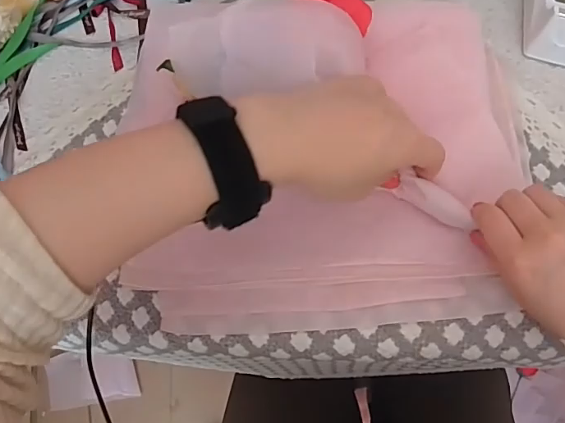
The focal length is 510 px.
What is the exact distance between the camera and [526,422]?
1.034 m

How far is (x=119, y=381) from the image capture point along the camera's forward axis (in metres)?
1.127

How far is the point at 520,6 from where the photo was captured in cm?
41.0

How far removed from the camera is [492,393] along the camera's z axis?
0.614m

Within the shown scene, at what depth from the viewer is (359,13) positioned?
359mm

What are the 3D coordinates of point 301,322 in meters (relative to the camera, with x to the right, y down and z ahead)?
(0.011, 0.073, 0.329)

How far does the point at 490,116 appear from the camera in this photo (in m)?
0.351

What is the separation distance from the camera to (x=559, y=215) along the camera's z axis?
26.7 cm

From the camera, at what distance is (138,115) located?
0.393 meters

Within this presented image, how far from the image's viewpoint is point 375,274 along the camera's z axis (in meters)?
0.330
